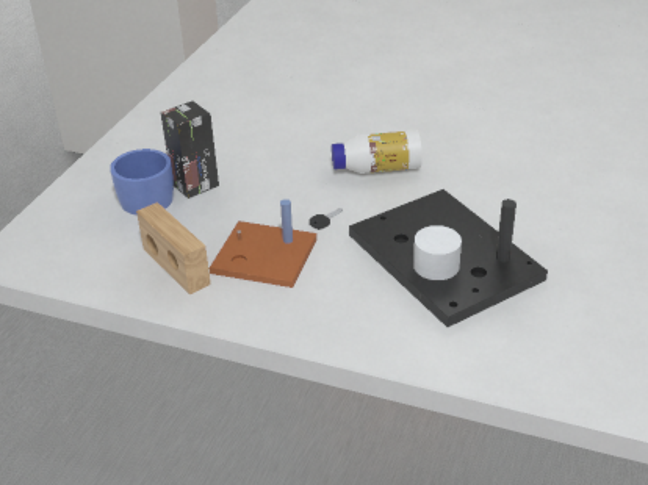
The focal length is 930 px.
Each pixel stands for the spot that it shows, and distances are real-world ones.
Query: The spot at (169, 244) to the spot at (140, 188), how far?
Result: approx. 12 centimeters
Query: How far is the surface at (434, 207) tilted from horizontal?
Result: approx. 0°
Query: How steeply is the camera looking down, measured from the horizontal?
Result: approx. 38°
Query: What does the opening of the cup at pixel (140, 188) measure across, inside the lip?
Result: approx. 6 centimeters
